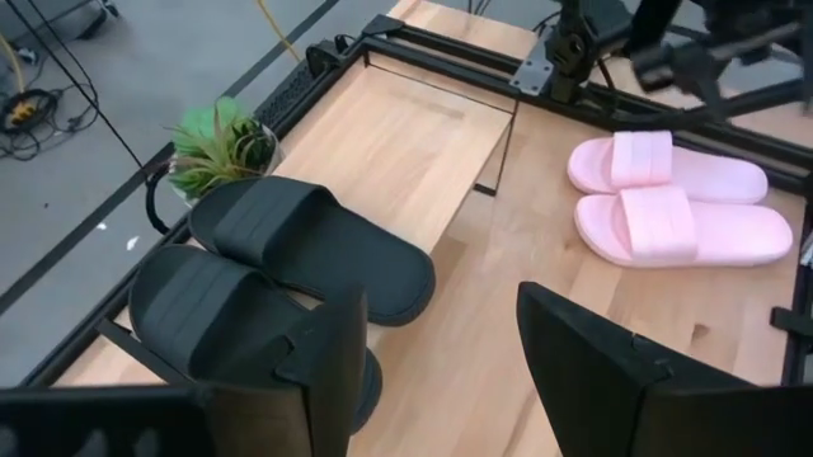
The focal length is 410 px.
If the pink slide near (633, 159) is ranked as less distant from the camera than the black slide near (272, 221), is that ranking correct or wrong? wrong
Pulled directly away from the camera, would the pink slide near (633, 159) lead the way ahead of the black slide near (272, 221)? yes
In photo terms, if a rope tied to the pink slide near (633, 159) is pulled leftwards, does the pink slide near (633, 159) move away from the centre or toward the centre? toward the centre
In a horizontally mirrored copy of this shot, the pink slide near (633, 159) sits on which side of the black slide near (272, 221), right or left? left
